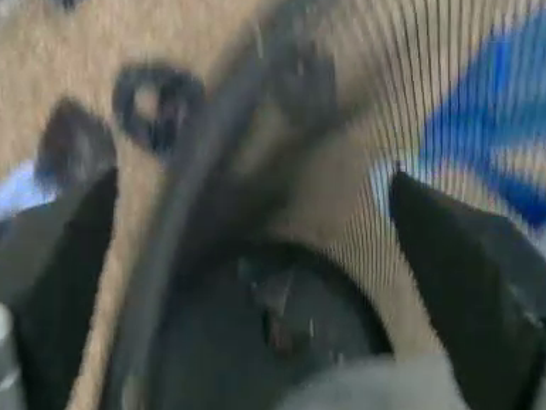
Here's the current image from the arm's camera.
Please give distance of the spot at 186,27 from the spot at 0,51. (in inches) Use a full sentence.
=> From the spot at 186,27 to the spot at 0,51 it is 5.8 inches.
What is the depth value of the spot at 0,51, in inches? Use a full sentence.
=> Along the camera's viewing axis, the spot at 0,51 is 12.9 inches out.
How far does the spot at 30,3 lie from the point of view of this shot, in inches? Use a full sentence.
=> The photo places the spot at 30,3 at a depth of 13.3 inches.
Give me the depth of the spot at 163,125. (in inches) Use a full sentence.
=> The distance between the lens and the spot at 163,125 is 14.2 inches.
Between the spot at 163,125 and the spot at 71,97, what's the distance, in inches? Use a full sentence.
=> The 3D distance between the spot at 163,125 and the spot at 71,97 comes to 2.9 inches.
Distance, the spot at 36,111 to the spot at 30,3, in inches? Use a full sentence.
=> The estimated distance from the spot at 30,3 to the spot at 36,111 is 2.7 inches.
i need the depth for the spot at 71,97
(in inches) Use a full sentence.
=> Seen from the camera, the spot at 71,97 lies at a depth of 13.4 inches.
